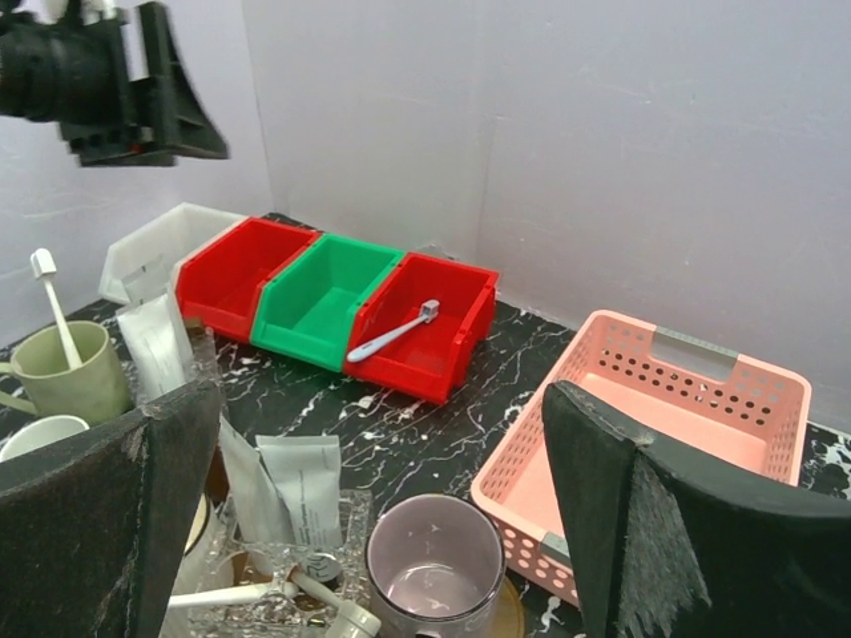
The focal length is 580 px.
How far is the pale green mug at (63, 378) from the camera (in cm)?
58.0
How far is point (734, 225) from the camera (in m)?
0.576
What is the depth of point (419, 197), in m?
0.798
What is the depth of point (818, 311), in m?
0.568
